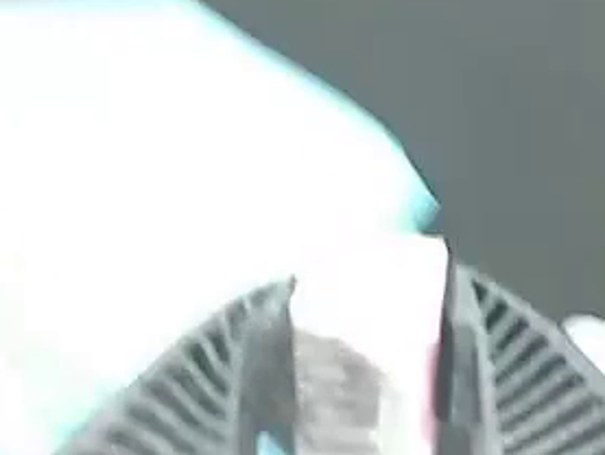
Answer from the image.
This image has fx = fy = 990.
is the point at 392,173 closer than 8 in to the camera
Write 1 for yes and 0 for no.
0
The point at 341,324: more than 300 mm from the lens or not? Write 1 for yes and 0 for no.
0
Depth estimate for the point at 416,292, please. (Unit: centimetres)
12.6
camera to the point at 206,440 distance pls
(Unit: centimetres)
10.0
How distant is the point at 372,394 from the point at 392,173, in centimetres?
23.8
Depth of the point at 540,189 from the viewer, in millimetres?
367
